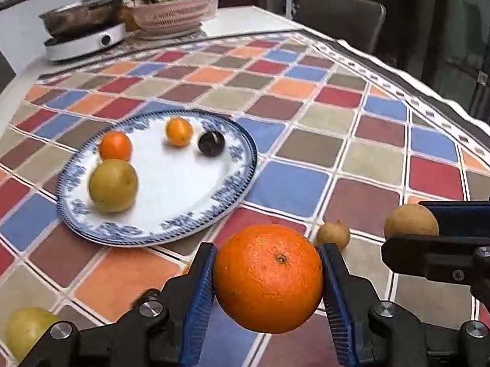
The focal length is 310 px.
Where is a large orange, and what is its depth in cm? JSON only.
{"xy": [267, 276], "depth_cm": 9.7}
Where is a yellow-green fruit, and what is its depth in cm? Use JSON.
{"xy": [112, 183], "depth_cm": 24.2}
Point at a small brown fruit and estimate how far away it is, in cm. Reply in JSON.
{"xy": [413, 220], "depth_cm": 13.3}
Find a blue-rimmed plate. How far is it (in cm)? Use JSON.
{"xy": [188, 190], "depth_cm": 29.4}
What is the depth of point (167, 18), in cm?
70.3
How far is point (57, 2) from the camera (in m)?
1.359
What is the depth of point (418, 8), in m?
1.370
